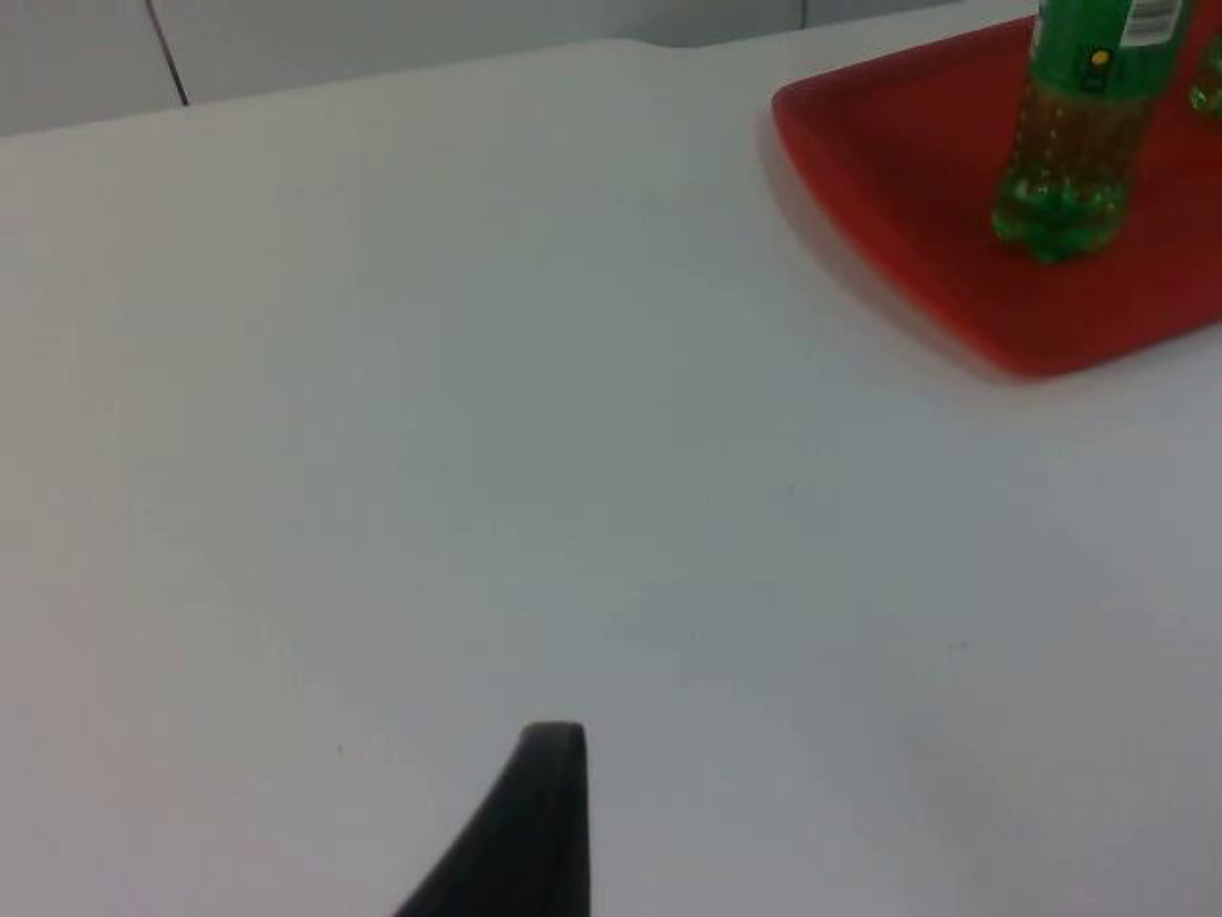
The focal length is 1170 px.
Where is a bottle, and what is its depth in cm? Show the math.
Pixel: (1100, 67)
Endpoints: (1022, 108), (1143, 136)
Size in pixels = sqrt((1143 - 1022)**2 + (136 - 108)**2) = 124 px
Actual size ~ 5.4 cm
Depth = focal length * actual size / size in pixels = 1170 * 5.4 / 124 = 51.0 cm
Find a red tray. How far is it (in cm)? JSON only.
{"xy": [898, 138], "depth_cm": 65.1}
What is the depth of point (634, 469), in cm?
51.1
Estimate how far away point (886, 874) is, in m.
0.392
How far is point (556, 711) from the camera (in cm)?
43.6
